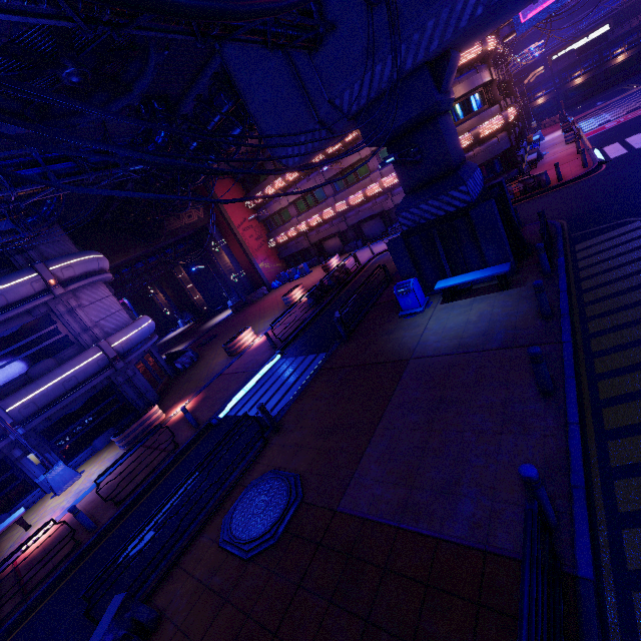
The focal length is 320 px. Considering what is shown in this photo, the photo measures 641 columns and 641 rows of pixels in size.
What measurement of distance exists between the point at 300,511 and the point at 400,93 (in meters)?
12.5

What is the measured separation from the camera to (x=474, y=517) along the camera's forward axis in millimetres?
5059

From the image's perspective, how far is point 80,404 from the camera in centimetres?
1670

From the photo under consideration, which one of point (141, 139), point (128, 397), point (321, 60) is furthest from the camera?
point (128, 397)

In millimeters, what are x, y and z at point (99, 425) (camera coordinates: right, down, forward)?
(-11876, 5628, 17234)

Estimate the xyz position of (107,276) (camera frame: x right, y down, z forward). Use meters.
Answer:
(-12.88, -2.64, 19.39)

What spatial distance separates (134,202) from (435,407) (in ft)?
82.4

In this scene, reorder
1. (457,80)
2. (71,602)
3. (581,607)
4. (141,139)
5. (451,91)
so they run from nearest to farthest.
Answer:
(581,607) < (71,602) < (451,91) < (141,139) < (457,80)

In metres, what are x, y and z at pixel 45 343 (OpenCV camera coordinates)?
(-13.86, 1.14, 16.16)

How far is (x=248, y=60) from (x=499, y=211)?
1156cm

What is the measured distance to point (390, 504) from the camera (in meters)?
5.96

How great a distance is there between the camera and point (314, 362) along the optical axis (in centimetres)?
1369

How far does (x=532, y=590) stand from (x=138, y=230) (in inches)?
1248

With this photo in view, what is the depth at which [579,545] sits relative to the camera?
4.15m

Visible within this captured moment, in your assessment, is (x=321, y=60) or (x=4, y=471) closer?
(x=321, y=60)

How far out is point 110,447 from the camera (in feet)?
53.8

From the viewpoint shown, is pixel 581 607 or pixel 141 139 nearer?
pixel 581 607

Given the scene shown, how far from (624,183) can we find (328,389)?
15.8m

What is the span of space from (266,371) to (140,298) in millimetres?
45736

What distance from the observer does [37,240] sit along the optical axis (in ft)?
54.4

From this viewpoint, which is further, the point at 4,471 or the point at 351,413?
the point at 4,471

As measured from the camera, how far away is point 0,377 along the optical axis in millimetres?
14812

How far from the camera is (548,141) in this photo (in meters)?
31.7
